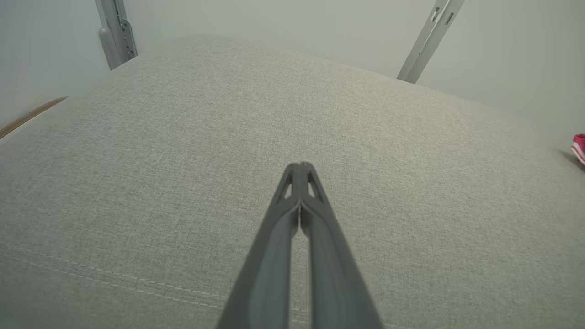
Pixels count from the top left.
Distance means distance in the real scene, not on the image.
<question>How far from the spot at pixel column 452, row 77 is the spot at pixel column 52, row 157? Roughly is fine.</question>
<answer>That's roughly 0.99 metres.</answer>
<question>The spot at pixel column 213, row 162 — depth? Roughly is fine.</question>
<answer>Approximately 0.21 metres.</answer>
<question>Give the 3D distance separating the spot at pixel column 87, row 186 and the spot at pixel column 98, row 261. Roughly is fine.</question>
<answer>Looks like 0.06 metres.</answer>
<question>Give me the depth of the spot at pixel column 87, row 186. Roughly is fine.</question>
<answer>I'd say 0.18 metres.</answer>
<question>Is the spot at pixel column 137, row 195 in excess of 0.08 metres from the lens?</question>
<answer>yes</answer>
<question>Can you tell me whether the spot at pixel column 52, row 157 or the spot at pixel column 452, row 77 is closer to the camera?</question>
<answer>Looks like the spot at pixel column 52, row 157.</answer>
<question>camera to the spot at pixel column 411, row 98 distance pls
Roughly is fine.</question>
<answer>Close to 0.40 metres.</answer>
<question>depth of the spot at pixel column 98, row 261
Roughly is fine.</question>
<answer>Around 0.15 metres.</answer>
